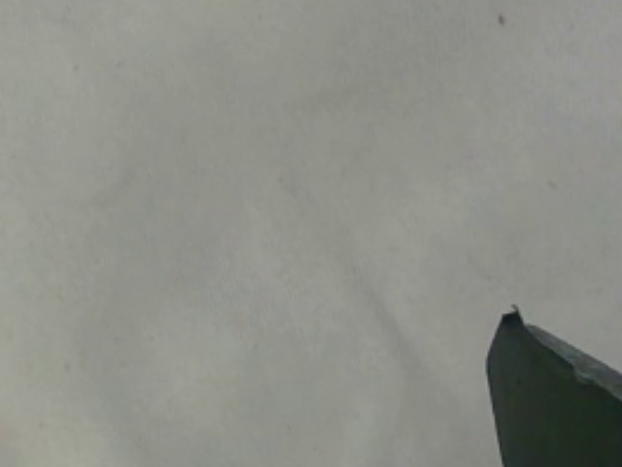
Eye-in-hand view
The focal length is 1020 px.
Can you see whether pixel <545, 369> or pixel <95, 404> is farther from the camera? Pixel <95, 404>.
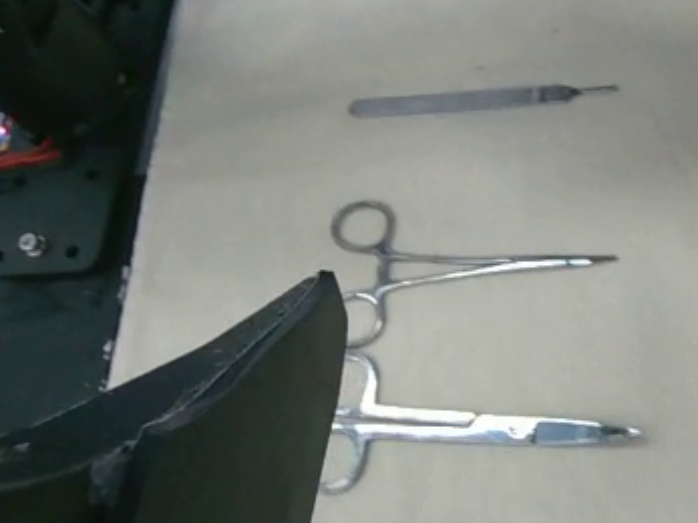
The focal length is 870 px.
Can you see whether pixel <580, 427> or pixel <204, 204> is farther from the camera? Pixel <204, 204>.
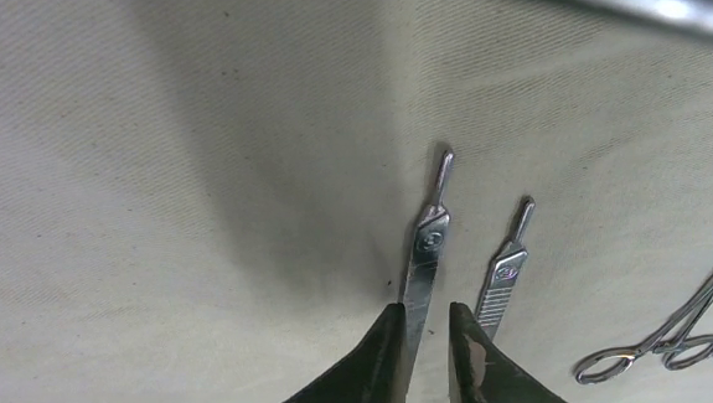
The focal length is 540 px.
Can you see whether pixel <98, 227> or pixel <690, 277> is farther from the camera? Pixel <690, 277>.
